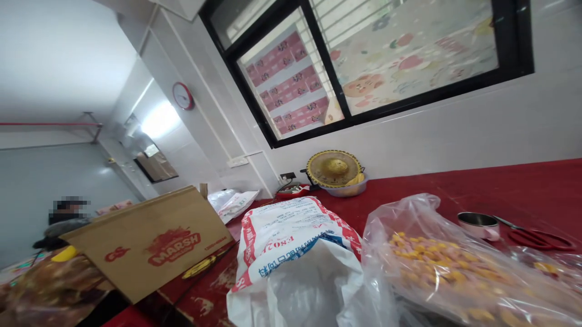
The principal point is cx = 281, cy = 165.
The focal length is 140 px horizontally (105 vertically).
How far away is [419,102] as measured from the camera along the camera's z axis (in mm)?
868

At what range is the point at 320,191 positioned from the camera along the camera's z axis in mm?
1198

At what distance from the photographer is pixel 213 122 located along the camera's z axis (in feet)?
4.380

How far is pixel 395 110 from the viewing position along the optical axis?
93.3cm

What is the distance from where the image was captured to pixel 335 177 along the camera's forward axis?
1049 mm

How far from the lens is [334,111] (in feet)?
3.635

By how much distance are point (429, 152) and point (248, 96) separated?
1530 mm

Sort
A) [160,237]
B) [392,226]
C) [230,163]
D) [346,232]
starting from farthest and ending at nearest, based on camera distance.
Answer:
[230,163] → [160,237] → [346,232] → [392,226]

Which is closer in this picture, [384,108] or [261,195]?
[384,108]

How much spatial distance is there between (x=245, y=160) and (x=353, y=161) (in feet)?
3.094

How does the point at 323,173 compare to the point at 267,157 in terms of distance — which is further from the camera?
the point at 267,157

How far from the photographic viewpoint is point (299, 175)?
146.5 cm

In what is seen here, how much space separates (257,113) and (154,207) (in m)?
1.232

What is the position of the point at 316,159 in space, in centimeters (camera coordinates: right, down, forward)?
(28.6, -6.1, 114.5)

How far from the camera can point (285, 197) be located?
4.144 ft

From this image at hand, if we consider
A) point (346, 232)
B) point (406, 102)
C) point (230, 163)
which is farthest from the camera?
point (230, 163)

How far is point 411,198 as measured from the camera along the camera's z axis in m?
0.460

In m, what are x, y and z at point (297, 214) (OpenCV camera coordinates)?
(0.090, 0.371, 0.794)

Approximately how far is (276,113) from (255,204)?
4.052ft

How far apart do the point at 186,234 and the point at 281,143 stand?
1168mm

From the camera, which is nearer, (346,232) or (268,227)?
(346,232)

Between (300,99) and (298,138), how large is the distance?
16.71 inches

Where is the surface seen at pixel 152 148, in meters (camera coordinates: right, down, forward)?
(-4.710, -0.803, 5.163)
